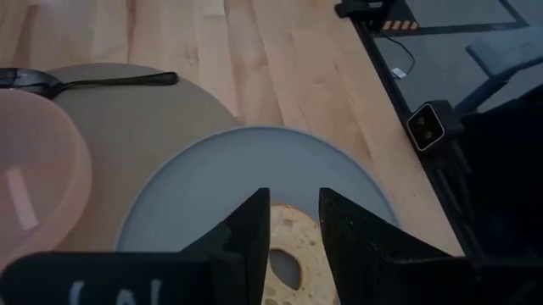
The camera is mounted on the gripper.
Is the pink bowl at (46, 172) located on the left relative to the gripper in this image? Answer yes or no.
yes
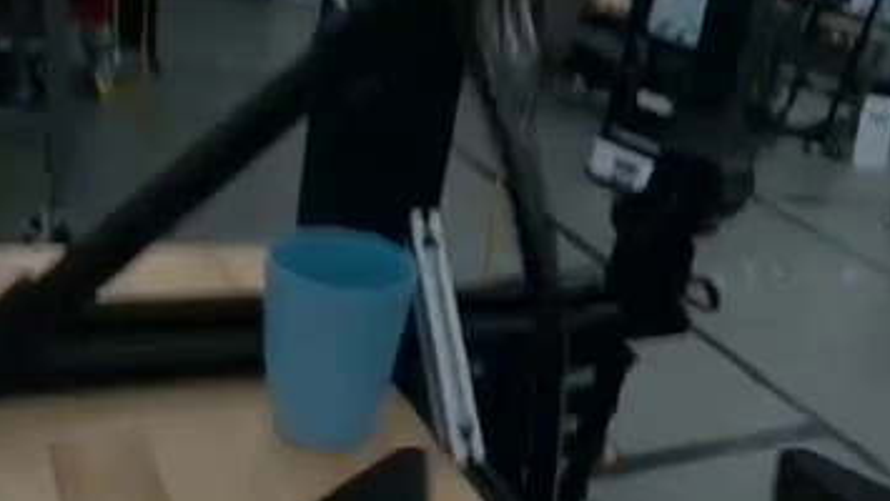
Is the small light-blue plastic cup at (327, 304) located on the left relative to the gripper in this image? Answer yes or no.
yes
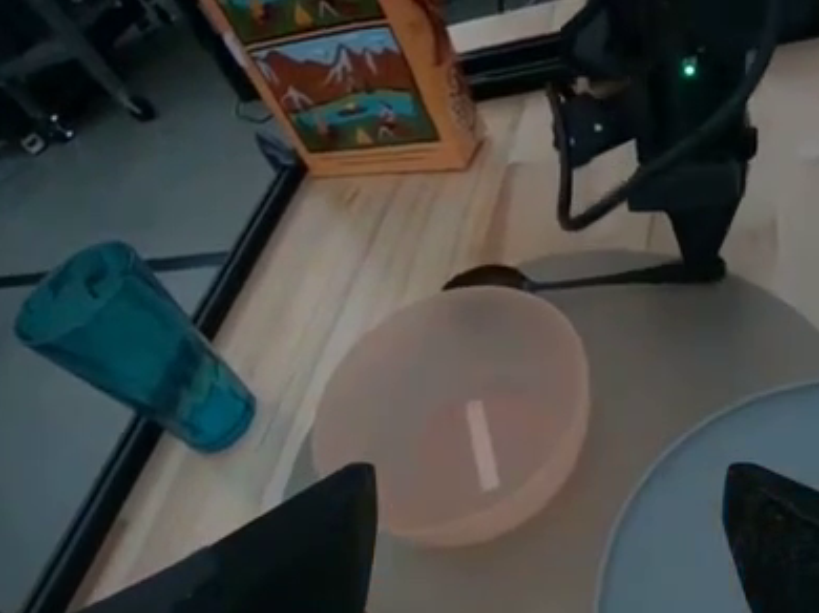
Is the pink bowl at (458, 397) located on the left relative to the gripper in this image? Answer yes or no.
yes
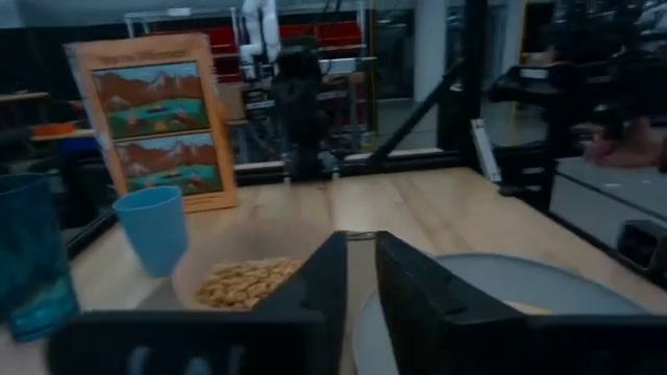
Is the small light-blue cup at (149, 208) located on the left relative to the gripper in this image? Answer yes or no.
yes
